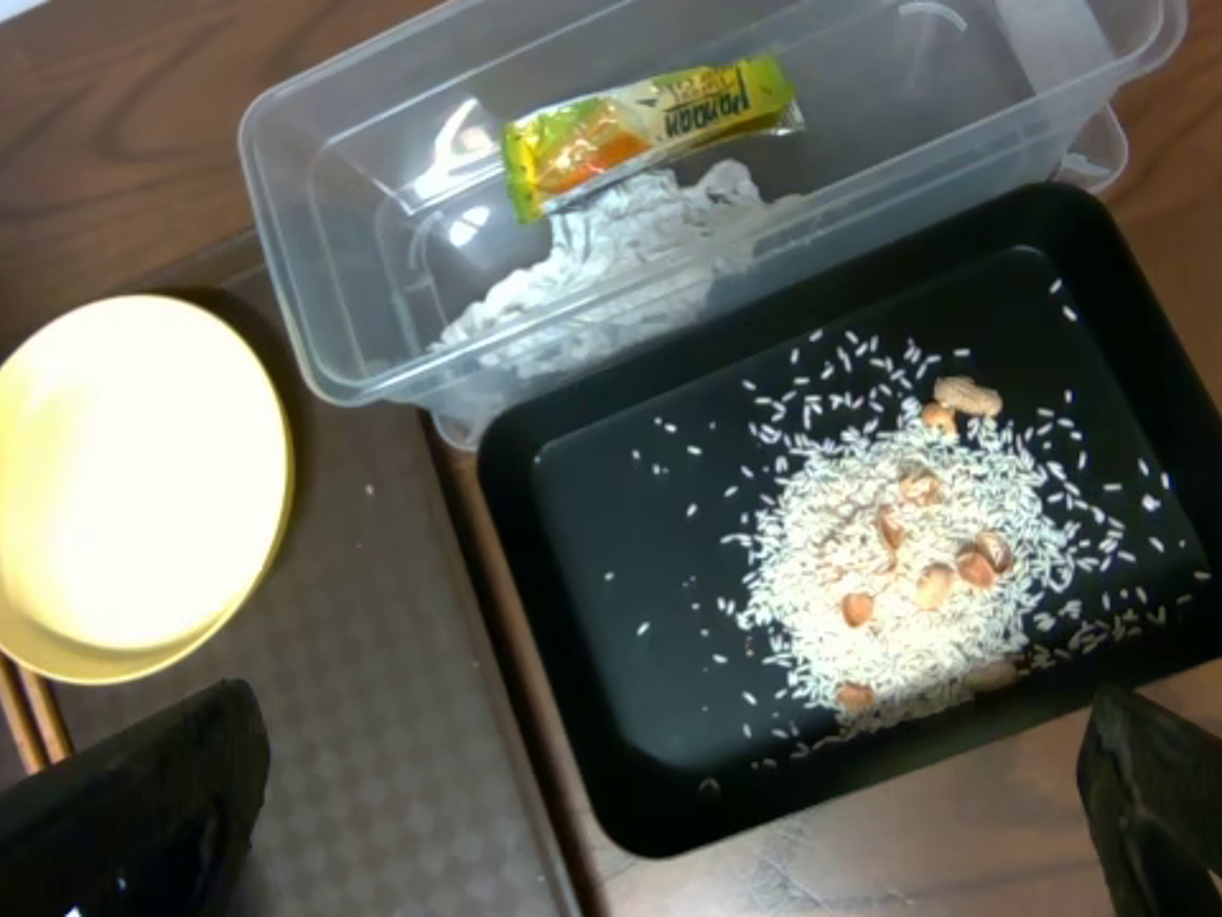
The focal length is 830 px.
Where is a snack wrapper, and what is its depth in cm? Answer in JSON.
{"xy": [586, 141], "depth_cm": 36.6}
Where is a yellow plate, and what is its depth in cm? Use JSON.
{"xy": [118, 497], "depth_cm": 40.9}
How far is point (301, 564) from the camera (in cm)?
39.0
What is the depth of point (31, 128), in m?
0.46
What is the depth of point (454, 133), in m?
0.36
